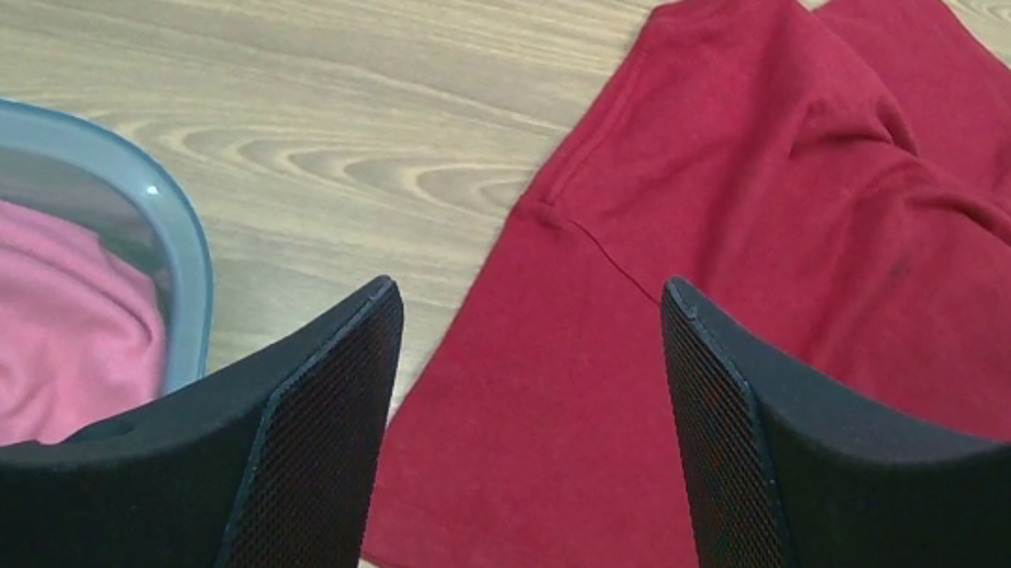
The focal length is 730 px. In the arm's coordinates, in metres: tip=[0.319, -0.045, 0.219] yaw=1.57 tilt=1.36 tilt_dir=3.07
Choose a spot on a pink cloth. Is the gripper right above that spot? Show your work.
Pink cloth: at (30, 324)
Spot straight below the gripper: (413, 447)
Error right in the picture ≈ -0.143 m
Error up in the picture ≈ 0.029 m
Picture right, in the arm's axes = (cos(yaw), sin(yaw)) = (cos(1.57), sin(1.57)) = (0.001, 1.000)
Picture up, in the arm's axes = (-sin(yaw), cos(yaw)) = (-1.000, 0.001)
Move = error right × picture right + error up × picture up = -0.143 × (0.001, 1.000) + 0.029 × (-1.000, 0.001) = (-0.029, -0.143) m
Target = tip + move = (0.319, -0.045) + (-0.029, -0.143) = (0.290, -0.188) m
Distance to move = √((-0.029)² + (-0.143)²) = 0.146 m
Lined up (within 0.02 m)? 0.146 ≥ 0.02, so no
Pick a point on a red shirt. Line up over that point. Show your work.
Red shirt: at (797, 213)
Spot straight below the gripper: (413, 447)
Error right in the picture ≈ 0.209 m
Error up in the picture ≈ 0.138 m
Picture right, in the arm's axes = (cos(yaw), sin(yaw)) = (cos(1.57), sin(1.57)) = (0.001, 1.000)
Picture up, in the arm's axes = (-sin(yaw), cos(yaw)) = (-1.000, 0.001)
Move = error right × picture right + error up × picture up = 0.209 × (0.001, 1.000) + 0.138 × (-1.000, 0.001) = (-0.138, 0.209) m
Target = tip + move = (0.319, -0.045) + (-0.138, 0.209) = (0.181, 0.164) m
Distance to move = √((-0.138)² + 0.209²) = 0.250 m
Lined up before moving (within 0.02 m)? 0.250 ≥ 0.02, so no
